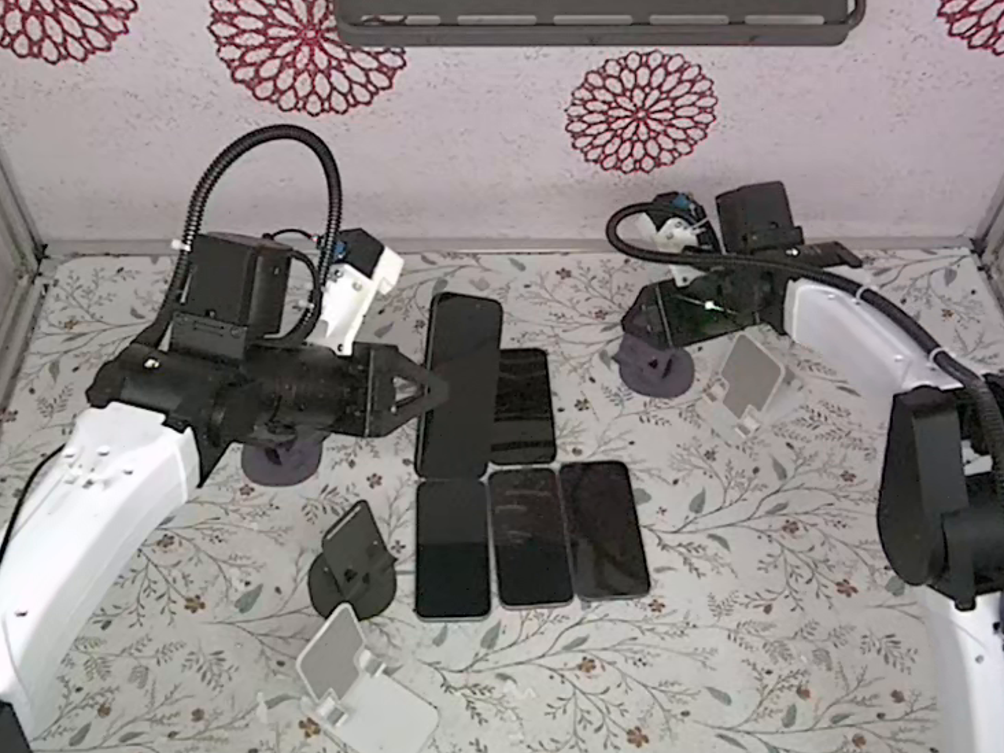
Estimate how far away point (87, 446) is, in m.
0.544
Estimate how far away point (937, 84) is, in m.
1.121
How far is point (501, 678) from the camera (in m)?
0.903
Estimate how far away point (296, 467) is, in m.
1.008
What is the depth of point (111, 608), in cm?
94.3
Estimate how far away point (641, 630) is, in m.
0.931
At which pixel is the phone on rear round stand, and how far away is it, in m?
(601, 504), 1.014 m
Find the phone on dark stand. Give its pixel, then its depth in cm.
(451, 510), 99.7 cm
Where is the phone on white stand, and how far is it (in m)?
(515, 381), 1.103 m
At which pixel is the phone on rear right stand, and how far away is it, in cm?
(524, 505), 100.7 cm
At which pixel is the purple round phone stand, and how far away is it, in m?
(279, 464), 1.009 m
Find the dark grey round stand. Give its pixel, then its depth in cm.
(357, 568), 91.2 cm
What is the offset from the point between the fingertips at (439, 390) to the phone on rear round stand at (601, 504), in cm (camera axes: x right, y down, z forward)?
15.5, 12.3, 21.6
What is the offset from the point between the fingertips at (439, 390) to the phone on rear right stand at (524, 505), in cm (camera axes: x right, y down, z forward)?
7.8, 12.3, 20.9
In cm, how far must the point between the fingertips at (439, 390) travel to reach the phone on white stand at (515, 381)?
31.4
